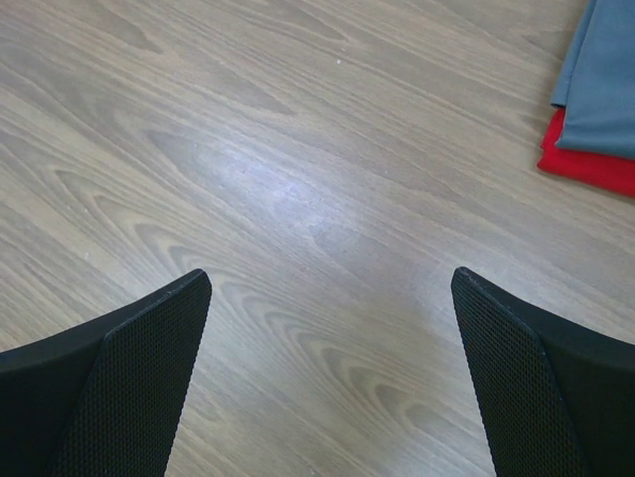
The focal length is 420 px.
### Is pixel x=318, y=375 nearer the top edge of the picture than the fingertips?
No.

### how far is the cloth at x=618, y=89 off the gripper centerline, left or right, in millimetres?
That's 166 mm right.

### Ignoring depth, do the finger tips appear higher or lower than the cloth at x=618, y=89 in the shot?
The finger tips are lower in the shot.

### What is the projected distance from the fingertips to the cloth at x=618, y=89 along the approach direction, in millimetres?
Around 132 mm forward.

